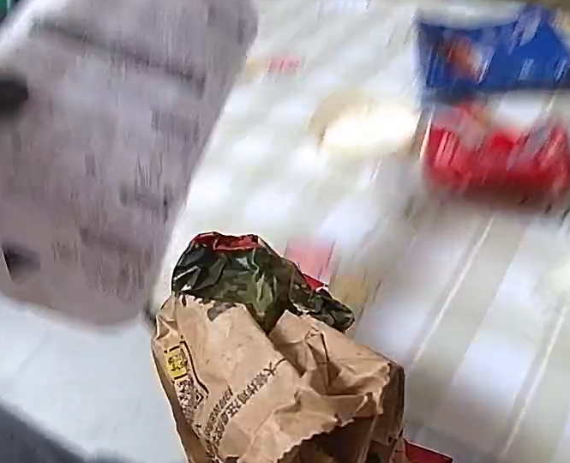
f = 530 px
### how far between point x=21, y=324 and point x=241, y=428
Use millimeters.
Around 1211 mm, point to point.

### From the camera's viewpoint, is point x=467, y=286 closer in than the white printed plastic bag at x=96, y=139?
no

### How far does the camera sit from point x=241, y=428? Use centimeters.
About 12 cm.

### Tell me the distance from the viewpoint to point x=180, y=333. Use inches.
It's 6 in away.

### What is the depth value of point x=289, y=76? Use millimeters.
Looks like 548 mm.

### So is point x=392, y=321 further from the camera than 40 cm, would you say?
no

